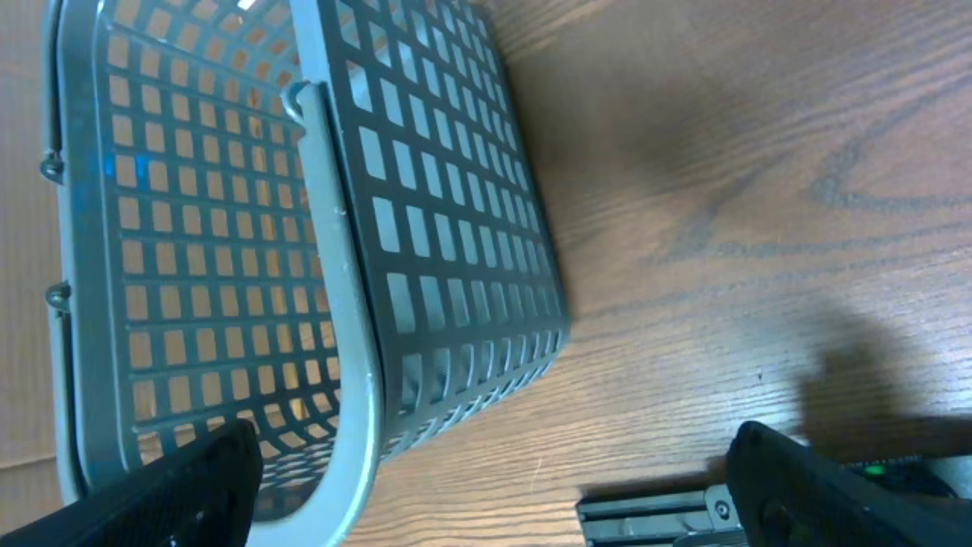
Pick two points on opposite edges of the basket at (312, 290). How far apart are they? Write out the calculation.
Actual size ~ 31.2 cm
Edge pixels: (64, 271), (556, 271)
Size in pixels = 556 - 64 = 492 px
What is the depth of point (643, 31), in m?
0.394
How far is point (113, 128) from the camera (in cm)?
31.4
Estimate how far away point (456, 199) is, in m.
0.275
